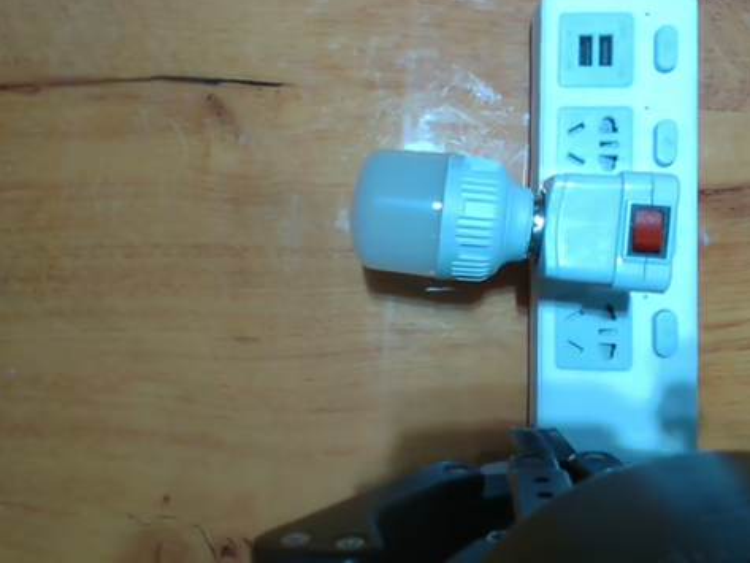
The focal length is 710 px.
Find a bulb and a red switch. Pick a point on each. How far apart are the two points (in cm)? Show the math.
Bulb: at (441, 208), depth ≈ 26.2 cm
Red switch: at (649, 219), depth ≈ 25.3 cm
Gap in the image plane ≈ 7.3 cm
Depth gap = 26.2 − 25.3 = 0.9 cm
Distance = √(gap in the image plane² + depth gap²) = √(7.3² + 0.9²) = 7.4 cm
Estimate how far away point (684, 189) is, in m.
0.32
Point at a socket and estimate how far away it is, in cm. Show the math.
Pixel: (596, 127)
Opposite edges: (558, 140), (631, 140)
Span in the image = 631 − 558 = 73 px
Actual span ≈ 3.2 cm
Depth = focal length × actual span / span in the image = 710 × 3.2 / 73 = 31.1 cm
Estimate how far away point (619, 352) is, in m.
0.32
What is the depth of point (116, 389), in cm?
35.4
